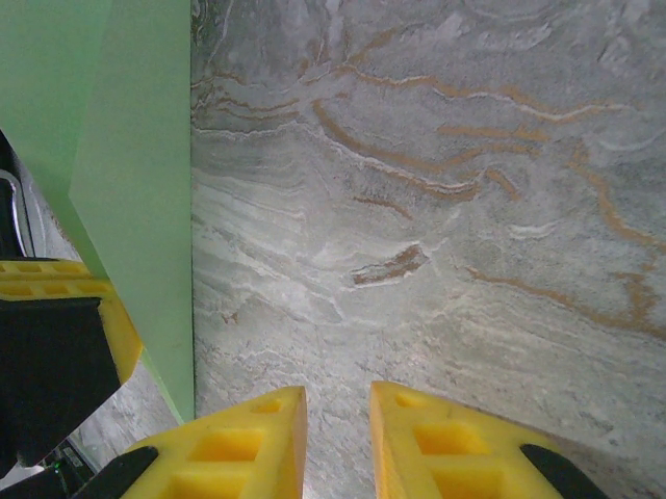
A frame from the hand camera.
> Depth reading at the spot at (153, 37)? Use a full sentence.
The spot at (153, 37) appears at a camera distance of 14.3 cm.
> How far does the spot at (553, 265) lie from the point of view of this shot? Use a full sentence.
The image puts the spot at (553, 265) at a depth of 7.8 cm.
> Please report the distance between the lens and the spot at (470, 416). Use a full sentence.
The distance from the camera to the spot at (470, 416) comes out to 7.3 cm.
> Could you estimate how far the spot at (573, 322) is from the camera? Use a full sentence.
From the look of it, the spot at (573, 322) is 7.7 cm from the camera.
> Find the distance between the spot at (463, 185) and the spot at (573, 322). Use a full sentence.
The spot at (463, 185) and the spot at (573, 322) are 3.5 cm apart.
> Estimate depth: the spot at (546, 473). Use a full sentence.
The spot at (546, 473) has a depth from the camera of 5.6 cm.
